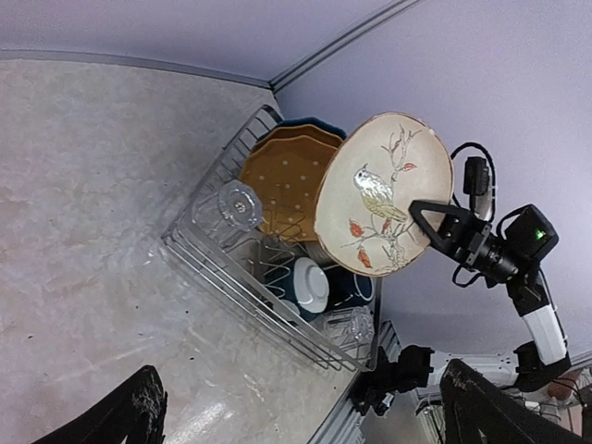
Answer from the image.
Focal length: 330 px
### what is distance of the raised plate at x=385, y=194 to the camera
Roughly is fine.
15 inches from the camera.

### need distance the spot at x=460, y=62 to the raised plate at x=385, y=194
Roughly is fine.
It's about 20 inches.

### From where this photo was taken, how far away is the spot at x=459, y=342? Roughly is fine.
Roughly 30 inches.

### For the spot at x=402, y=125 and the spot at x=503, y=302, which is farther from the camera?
The farther one is the spot at x=503, y=302.

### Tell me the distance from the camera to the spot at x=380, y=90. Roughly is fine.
About 29 inches from the camera.

